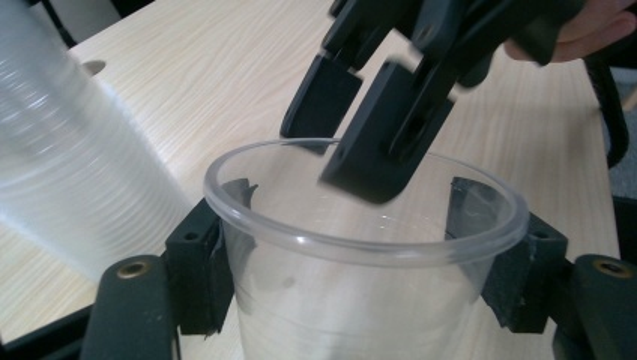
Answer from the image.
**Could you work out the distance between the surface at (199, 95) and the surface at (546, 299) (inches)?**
The distance is about 12.5 in.

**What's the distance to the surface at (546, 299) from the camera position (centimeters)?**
Roughly 7.3 cm.

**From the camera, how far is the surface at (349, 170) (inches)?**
It's roughly 3.7 in from the lens.

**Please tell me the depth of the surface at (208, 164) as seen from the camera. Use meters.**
Roughly 0.250 m.

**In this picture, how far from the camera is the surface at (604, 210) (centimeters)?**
The camera is 18.2 cm from the surface at (604, 210).

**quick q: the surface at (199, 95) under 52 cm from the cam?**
Yes.

